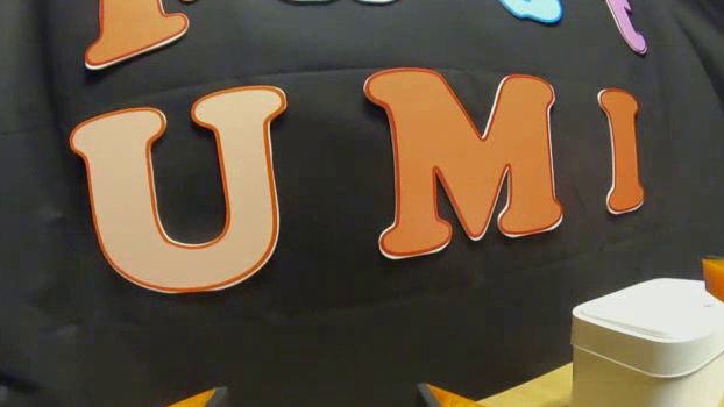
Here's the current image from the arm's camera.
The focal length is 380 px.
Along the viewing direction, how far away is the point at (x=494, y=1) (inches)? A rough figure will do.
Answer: about 18 inches
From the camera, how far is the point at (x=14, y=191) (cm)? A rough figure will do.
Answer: about 30 centimeters
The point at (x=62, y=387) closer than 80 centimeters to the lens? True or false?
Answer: true
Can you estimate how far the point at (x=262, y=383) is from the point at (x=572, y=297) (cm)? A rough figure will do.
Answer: about 47 centimeters
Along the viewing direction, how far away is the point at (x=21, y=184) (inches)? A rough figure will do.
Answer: about 12 inches
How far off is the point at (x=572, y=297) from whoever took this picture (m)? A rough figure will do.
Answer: about 0.49 meters
